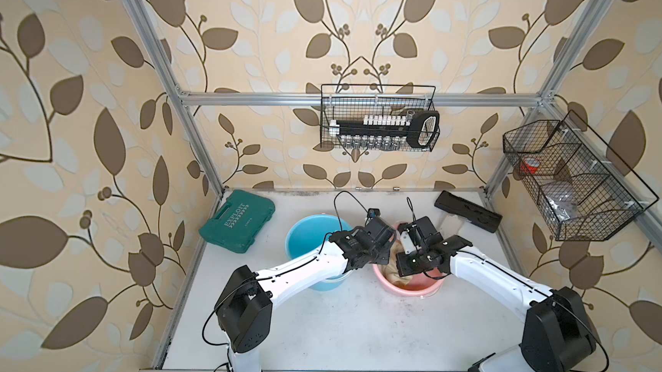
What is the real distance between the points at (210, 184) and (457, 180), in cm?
105.9
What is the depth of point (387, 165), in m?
1.173
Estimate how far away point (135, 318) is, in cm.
77.0
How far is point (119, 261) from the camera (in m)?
0.712
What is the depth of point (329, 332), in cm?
86.0
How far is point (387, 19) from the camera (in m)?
0.776
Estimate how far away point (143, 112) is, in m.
0.799
